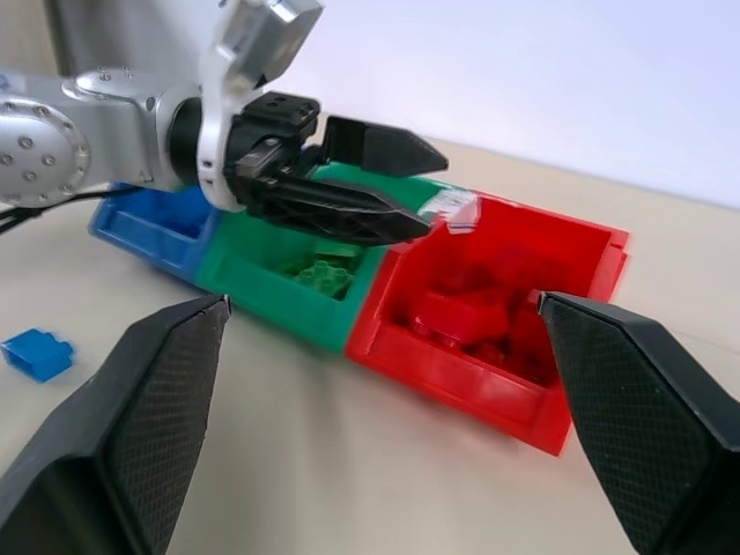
In this image, the depth of the spot at [497, 411] is roughly 9.5 in.
Measured from the camera, the farther of the spot at [616, 389] and the spot at [505, 294] is the spot at [505, 294].
Of the spot at [290, 402] and the spot at [608, 437], the one farther from the camera is the spot at [290, 402].
Between the spot at [308, 213] and the spot at [162, 414], the greater distance from the camera belongs to the spot at [308, 213].
